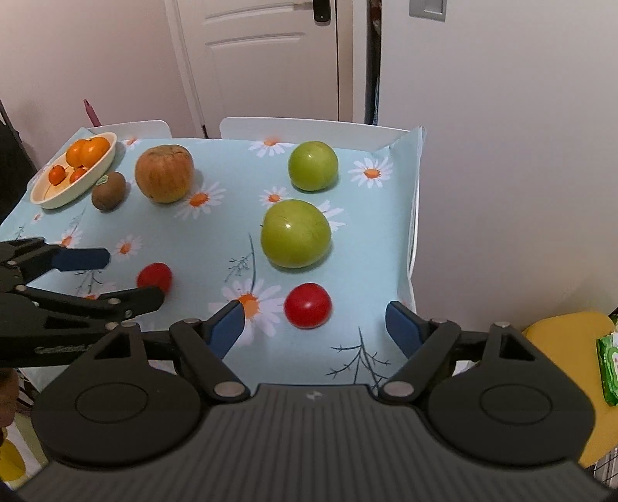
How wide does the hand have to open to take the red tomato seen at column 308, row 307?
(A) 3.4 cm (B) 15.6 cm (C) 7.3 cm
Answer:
(A)
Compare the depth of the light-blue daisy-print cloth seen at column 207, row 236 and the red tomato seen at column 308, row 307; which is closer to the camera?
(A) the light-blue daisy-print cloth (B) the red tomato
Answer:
(B)
